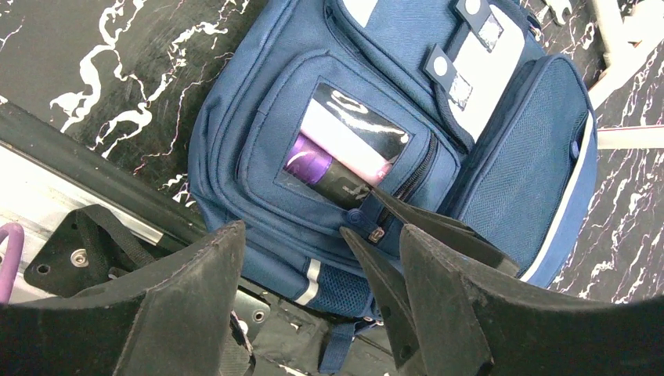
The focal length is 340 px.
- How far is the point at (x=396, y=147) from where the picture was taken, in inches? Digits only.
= 10.3
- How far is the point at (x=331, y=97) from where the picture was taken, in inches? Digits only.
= 9.3
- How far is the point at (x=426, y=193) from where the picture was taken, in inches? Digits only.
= 11.0
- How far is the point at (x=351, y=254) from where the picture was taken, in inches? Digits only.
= 11.6
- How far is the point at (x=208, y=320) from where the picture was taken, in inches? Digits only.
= 4.2
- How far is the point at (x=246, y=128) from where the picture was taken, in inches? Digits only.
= 9.2
